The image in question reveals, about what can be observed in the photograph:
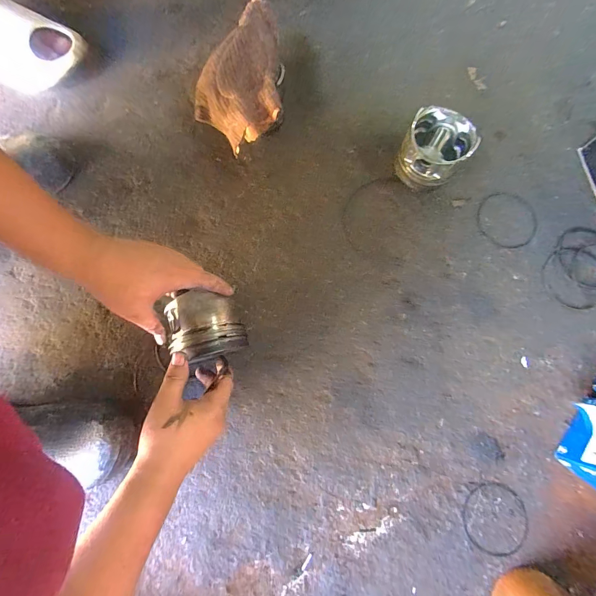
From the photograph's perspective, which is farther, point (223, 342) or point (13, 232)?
point (223, 342)

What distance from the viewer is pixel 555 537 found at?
1.424ft

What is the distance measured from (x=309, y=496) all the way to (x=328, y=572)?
0.305 feet

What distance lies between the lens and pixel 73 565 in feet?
0.870

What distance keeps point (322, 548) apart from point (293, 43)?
0.810 m

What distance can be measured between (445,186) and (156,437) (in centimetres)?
52.9

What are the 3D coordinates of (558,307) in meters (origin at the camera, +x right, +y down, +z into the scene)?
(0.392, 0.014, 0.498)

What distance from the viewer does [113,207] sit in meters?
0.524

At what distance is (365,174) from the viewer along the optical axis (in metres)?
0.538

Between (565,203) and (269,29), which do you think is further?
(565,203)

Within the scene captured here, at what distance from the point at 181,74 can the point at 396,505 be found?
30.34 inches

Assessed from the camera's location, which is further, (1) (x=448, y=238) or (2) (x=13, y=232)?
(1) (x=448, y=238)

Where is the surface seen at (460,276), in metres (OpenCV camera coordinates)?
(0.251, -0.033, 0.511)

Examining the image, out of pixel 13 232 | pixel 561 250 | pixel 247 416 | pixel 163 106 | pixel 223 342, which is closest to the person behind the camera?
pixel 13 232

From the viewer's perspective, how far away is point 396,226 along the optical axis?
1.708 ft

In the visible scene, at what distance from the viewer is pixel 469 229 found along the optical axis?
20.67 inches

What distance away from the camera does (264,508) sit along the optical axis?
1.446 feet

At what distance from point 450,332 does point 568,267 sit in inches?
8.51

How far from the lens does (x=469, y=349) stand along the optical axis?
1.600ft

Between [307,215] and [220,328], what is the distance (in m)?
0.236

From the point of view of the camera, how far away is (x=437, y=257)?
51.9 cm

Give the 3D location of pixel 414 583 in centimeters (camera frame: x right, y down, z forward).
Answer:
(15.1, 37.1, 42.8)

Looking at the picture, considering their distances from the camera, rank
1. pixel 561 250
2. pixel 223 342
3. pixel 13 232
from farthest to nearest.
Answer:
pixel 561 250 → pixel 223 342 → pixel 13 232
